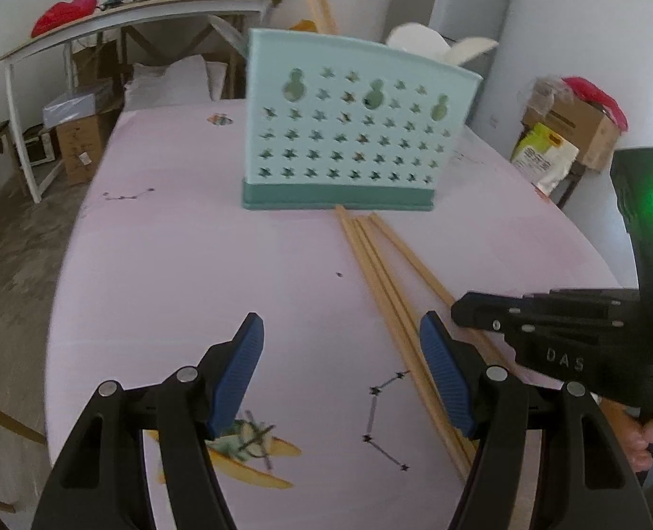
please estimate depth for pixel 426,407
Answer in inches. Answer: Pixel 426,407 lies at roughly 5.7 inches from the camera.
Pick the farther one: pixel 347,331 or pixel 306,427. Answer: Looking at pixel 347,331 and pixel 306,427, the one further back is pixel 347,331.
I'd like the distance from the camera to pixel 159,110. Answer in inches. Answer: The depth of pixel 159,110 is 15.7 inches.
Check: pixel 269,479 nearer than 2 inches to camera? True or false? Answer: False.
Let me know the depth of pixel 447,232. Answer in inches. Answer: The depth at pixel 447,232 is 10.5 inches.
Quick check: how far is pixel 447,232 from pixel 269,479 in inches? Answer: In the real scene, pixel 447,232 and pixel 269,479 are separated by 9.9 inches, point to point.
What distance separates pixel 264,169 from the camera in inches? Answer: Seen from the camera, pixel 264,169 lies at a depth of 8.7 inches.
